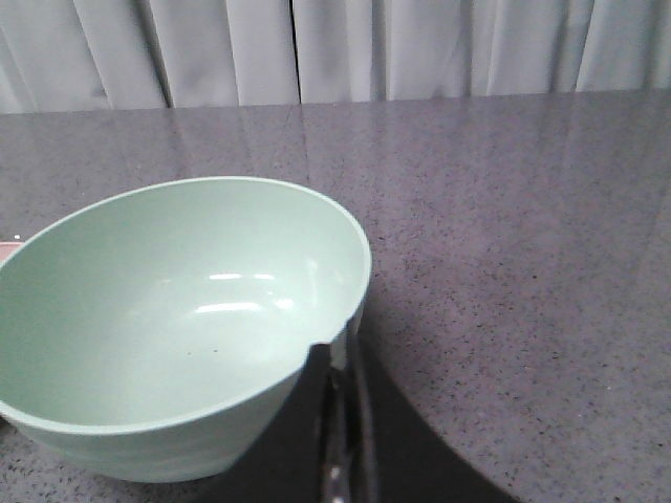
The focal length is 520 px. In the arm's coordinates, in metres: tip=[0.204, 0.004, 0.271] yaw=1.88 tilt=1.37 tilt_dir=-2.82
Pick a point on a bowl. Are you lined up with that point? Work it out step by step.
Bowl: pixel (164, 313)
Spot straight below the gripper: below the image
Gap right in the image ≈ -0.130 m
Gap up in the image ≈ 0.190 m
Image right, in the arm's axes = (cos(yaw), sin(yaw)) = (cos(1.88), sin(1.88)) = (-0.304, 0.953)
Image up, in the arm's axes = (-sin(yaw), cos(yaw)) = (-0.953, -0.304)
Move = gap right × image right + gap up × image up = -0.130 × (-0.304, 0.953) + 0.190 × (-0.953, -0.304) = (-0.142, -0.182) m
Target = tip + move = (0.204, 0.004) + (-0.142, -0.182) = (0.062, -0.178) m
Distance to move = √((-0.142)² + (-0.182)²) = 0.231 m
Lined up (within 0.02 m)? 0.231 ≥ 0.02, so no
